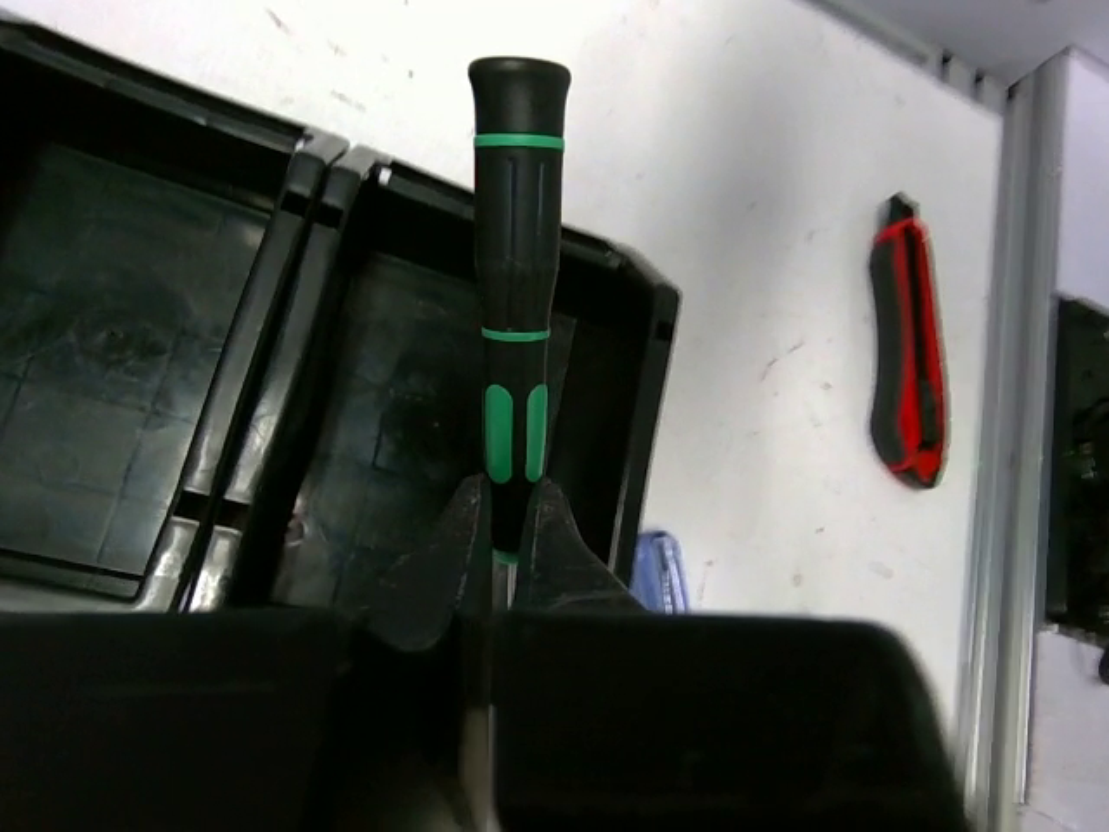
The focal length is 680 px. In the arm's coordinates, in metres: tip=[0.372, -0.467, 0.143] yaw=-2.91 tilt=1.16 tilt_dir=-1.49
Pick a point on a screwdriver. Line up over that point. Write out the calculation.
Screwdriver: pixel (517, 91)
Going straight down, the gripper lands at: (422, 539)
Gap right in the picture ≈ -0.015 m, ignoring height (the point only appears right of the landing spot because of the viewpoint)
Gap up in the picture ≈ 0.062 m
Picture right, in the arm's axes = (cos(yaw), sin(yaw)) = (cos(-2.91), sin(-2.91)) = (-0.973, -0.230)
Picture up, in the arm's axes = (-sin(yaw), cos(yaw)) = (0.230, -0.973)
Move = gap right × picture right + gap up × picture up = -0.015 × (-0.973, -0.230) + 0.062 × (0.230, -0.973) = (0.029, -0.057) m
Target = tip + move = (0.372, -0.467) + (0.029, -0.057) = (0.401, -0.524) m
Distance to move = √(0.029² + (-0.057)²) = 0.064 m
Lined up already (within 0.02 m)? 0.064 ≥ 0.02, so no
